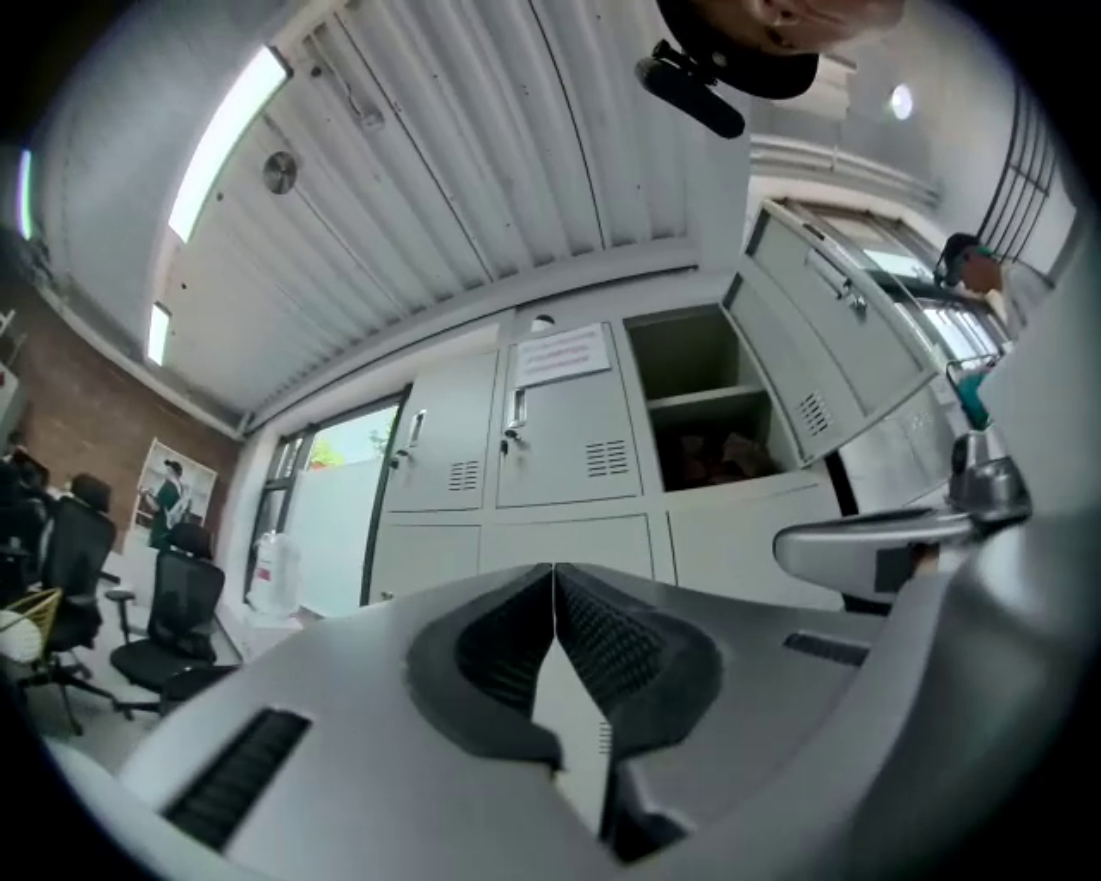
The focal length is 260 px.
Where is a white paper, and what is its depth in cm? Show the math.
Position in the image: (559, 353)
Edges: (516, 365), (605, 346)
Size in the image = sqrt((605 - 516)**2 + (365 - 346)**2) = 91 px
True size ~ 21.1 cm
Distance = focal length * true size / size in the image = 260 * 21.1 / 91 = 60.3 cm
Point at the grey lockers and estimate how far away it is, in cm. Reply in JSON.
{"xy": [568, 431], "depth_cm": 48.5}
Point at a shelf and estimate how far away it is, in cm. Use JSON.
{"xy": [701, 400], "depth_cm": 49.0}
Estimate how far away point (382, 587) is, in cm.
45.6
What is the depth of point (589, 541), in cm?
38.7
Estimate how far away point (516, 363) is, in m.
0.606
